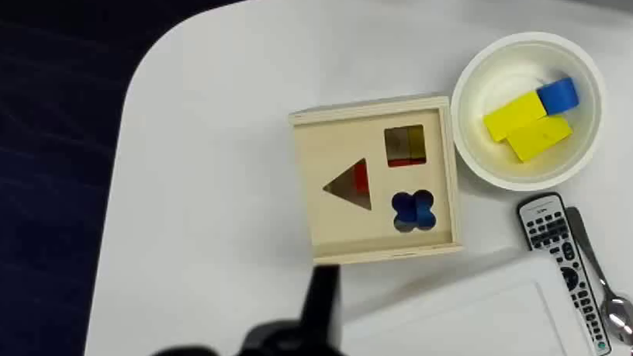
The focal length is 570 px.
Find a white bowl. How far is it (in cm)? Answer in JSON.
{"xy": [531, 58], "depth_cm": 58.8}
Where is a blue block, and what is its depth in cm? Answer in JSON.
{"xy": [558, 97], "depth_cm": 58.8}
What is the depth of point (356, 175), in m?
0.522
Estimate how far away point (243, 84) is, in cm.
62.1
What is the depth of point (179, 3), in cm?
135.0
